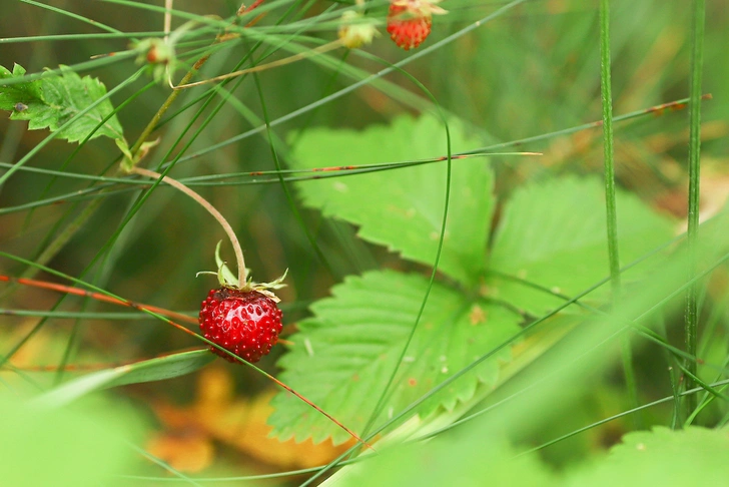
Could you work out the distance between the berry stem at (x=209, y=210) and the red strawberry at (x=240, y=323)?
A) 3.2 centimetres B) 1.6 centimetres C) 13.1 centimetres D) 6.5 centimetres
B
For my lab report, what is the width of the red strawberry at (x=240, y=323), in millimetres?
12 millimetres.
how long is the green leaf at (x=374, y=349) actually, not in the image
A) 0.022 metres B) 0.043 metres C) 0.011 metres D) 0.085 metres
B
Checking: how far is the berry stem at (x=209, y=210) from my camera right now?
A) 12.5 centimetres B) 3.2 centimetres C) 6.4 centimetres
A
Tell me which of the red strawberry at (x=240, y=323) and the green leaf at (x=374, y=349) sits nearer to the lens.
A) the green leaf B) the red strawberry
B
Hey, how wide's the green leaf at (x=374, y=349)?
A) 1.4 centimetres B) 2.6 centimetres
B
